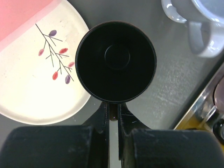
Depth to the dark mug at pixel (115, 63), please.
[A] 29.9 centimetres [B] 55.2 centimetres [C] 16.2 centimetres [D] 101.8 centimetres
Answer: C
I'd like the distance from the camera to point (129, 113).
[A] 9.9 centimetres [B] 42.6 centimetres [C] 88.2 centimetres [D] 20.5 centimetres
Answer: A
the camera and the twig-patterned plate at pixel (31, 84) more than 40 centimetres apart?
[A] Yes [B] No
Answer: B
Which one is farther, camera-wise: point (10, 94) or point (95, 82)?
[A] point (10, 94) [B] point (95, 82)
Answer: A
